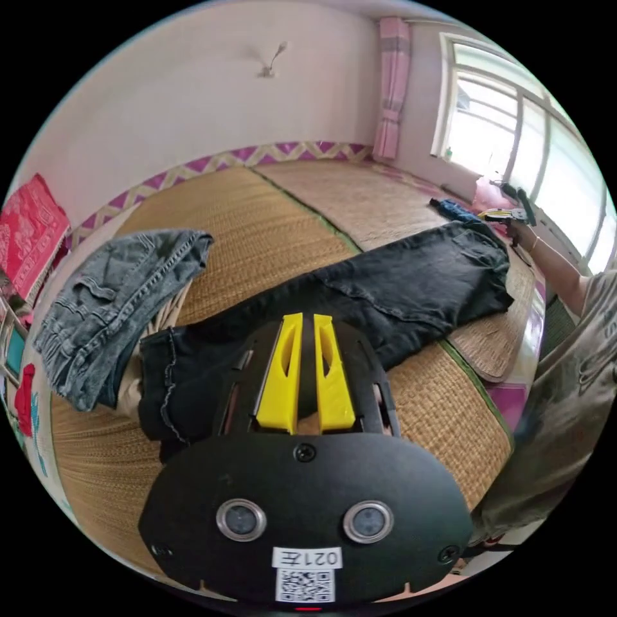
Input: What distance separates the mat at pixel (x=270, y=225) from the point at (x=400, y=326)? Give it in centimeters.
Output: 62.8 centimeters
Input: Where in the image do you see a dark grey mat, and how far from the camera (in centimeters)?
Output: dark grey mat not found
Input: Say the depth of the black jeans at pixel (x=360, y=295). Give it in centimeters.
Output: 45.7 centimeters
